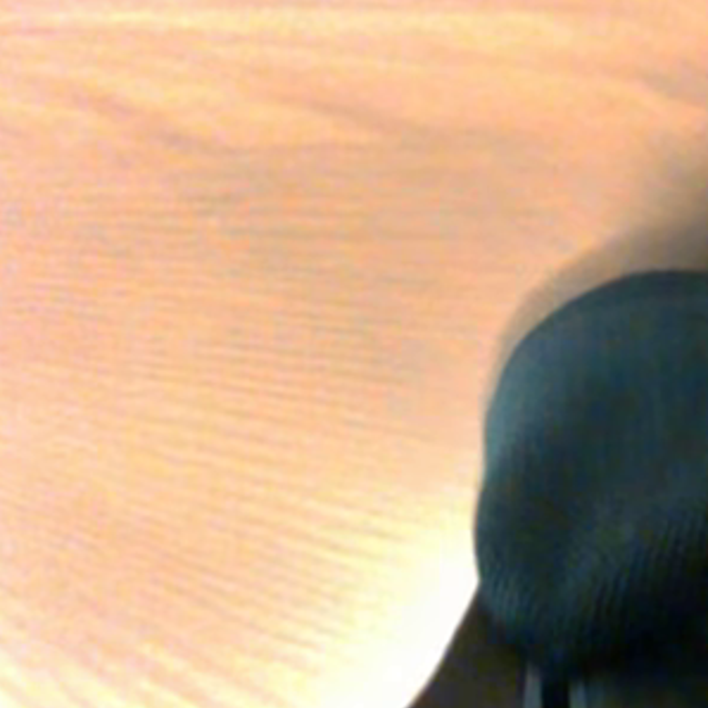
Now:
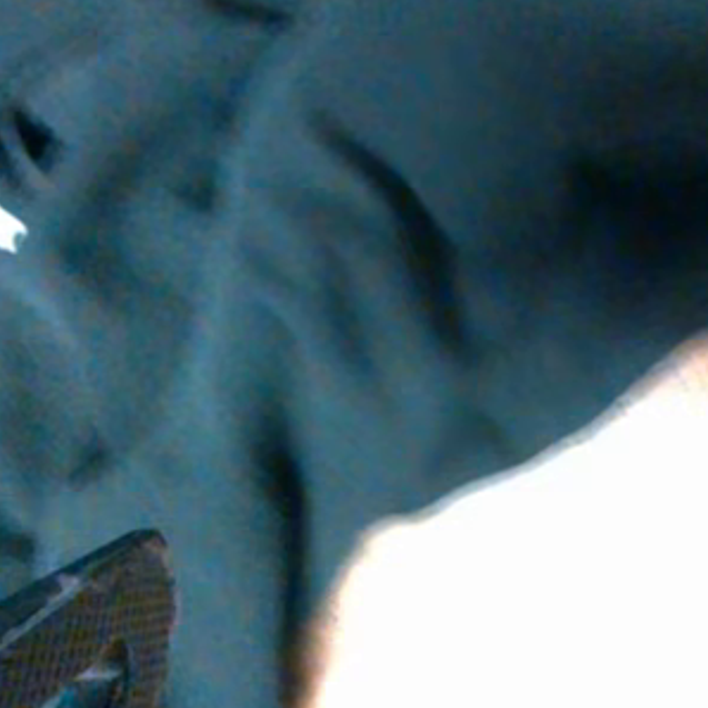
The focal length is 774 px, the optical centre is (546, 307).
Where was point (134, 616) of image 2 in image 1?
on the gripper
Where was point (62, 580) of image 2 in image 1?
on the gripper
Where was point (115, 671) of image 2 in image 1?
on the gripper
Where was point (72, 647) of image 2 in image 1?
on the gripper
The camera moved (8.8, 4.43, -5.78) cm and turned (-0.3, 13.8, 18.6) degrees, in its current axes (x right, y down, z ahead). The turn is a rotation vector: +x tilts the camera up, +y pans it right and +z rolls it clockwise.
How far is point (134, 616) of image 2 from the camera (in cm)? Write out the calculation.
Match in image 1: it moves with the camera, so can't triangulate
Estimated depth ≈ 8.8 cm
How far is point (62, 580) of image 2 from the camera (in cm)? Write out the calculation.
Match in image 1: it moves with the camera, so can't triangulate
Estimated depth ≈ 7.8 cm
